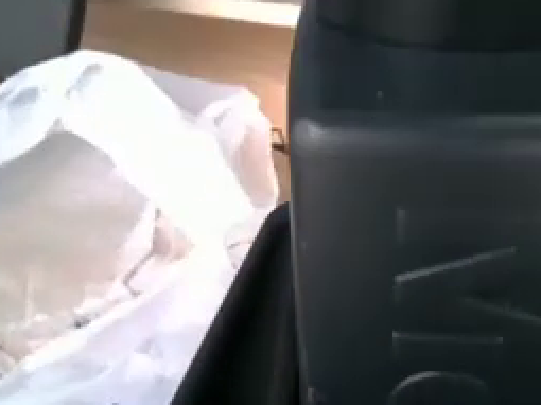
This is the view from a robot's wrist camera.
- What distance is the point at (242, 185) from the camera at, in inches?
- 16.8 inches
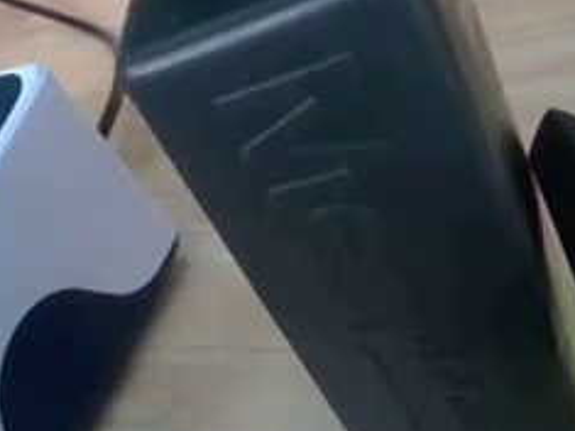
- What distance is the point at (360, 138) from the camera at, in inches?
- 3.5 inches
